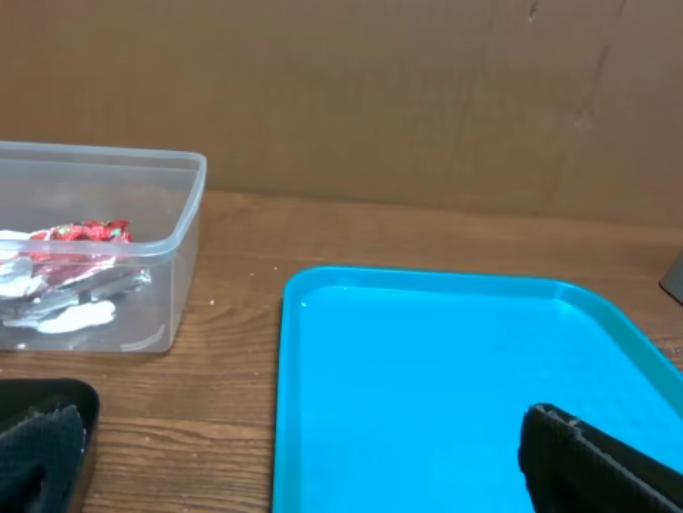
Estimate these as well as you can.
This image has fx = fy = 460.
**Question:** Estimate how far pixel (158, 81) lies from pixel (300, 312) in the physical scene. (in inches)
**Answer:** ~13.7in

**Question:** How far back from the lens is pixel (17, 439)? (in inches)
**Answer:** ~2.8in

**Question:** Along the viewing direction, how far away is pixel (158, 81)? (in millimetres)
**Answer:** ~537mm

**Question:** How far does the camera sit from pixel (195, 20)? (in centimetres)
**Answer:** ~50.8cm

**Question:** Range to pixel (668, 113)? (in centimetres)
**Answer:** ~59.7cm

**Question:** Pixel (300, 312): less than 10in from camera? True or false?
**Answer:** false

